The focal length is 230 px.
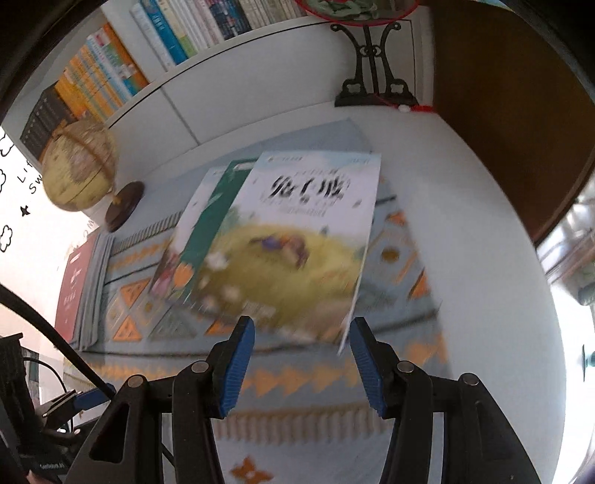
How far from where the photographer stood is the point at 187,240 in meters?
0.28

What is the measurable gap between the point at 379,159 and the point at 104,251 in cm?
49.3

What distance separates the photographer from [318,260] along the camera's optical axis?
205mm

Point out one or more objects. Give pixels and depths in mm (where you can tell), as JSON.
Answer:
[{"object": "yellow meadow cover", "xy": [293, 253], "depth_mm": 215}, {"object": "brown panel", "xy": [501, 112]}, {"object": "black stand", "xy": [371, 75], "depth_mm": 283}, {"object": "globe", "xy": [78, 168]}, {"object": "green book", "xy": [212, 223], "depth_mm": 269}, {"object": "red book", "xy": [74, 287]}]

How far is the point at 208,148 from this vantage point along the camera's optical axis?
0.39 meters

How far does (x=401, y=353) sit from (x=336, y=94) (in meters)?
0.45

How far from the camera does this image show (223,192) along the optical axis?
0.963 feet

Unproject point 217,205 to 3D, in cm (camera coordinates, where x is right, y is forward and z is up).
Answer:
(-11.0, 28.3, 7.7)

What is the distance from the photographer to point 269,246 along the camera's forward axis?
0.23 meters

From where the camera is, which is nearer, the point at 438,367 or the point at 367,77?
the point at 438,367

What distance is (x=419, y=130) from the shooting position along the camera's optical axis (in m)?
0.27

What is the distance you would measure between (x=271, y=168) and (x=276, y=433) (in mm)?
296

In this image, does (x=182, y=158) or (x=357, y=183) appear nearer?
(x=357, y=183)

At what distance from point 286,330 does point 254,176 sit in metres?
0.20

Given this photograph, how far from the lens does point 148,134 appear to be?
35.9cm

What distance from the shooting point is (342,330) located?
6.73 inches

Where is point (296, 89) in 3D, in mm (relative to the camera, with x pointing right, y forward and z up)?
(-9, 341, 329)
